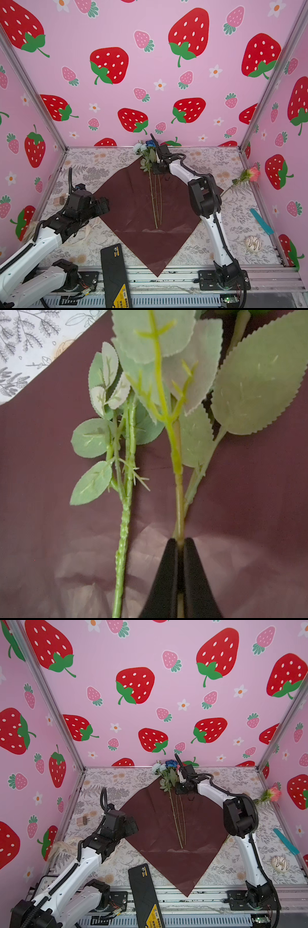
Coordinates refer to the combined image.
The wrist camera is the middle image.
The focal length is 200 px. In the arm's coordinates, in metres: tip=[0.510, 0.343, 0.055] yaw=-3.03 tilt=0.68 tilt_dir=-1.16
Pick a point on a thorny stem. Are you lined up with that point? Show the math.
Thorny stem: pixel (124, 526)
Where the gripper would land if it went straight down: (189, 532)
Gap right in the image ≈ -0.042 m
Gap up in the image ≈ 0.004 m
Image right, in the arm's axes = (cos(yaw), sin(yaw)) = (cos(-3.03), sin(-3.03)) = (-0.994, -0.111)
Image up, in the arm's axes = (-sin(yaw), cos(yaw)) = (0.111, -0.994)
Move = gap right · image right + gap up · image up = -0.042 · (-0.994, -0.111) + 0.004 · (0.111, -0.994) = (0.042, 0.001) m
New position = tip + move = (0.510, 0.343) + (0.042, 0.001) = (0.552, 0.344) m
Distance to move = √(0.042² + 0.001²) = 0.042 m
Lined up (within 0.02 m)? 0.042 ≥ 0.02, so no
